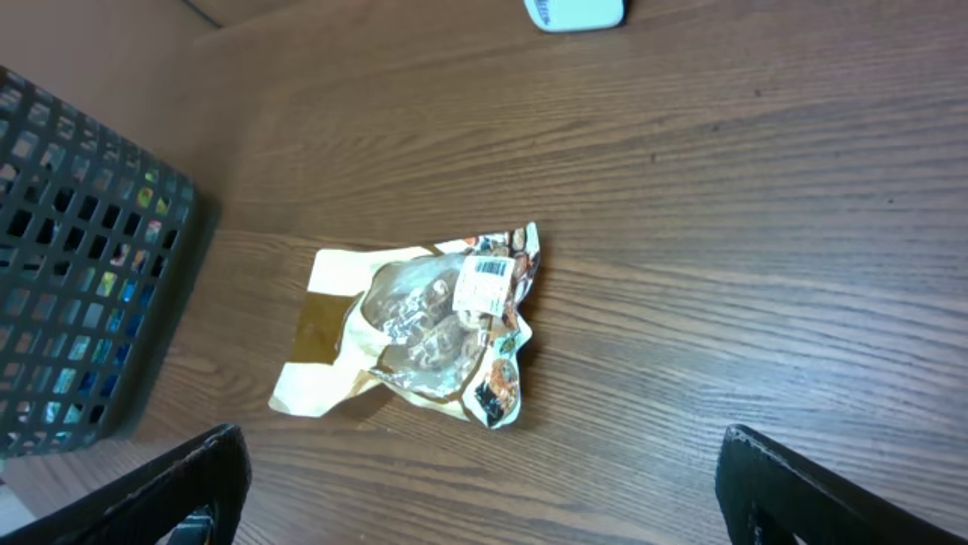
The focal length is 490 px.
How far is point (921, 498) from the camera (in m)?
0.233
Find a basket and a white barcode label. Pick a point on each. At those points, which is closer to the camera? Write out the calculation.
Basket: pixel (99, 205), depth ~ 53.1 cm
White barcode label: pixel (481, 288), depth ~ 36.2 cm
Comparison: 36.2 < 53.1
Closer to the camera: white barcode label
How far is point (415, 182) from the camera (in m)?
0.484
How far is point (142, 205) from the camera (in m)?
0.568
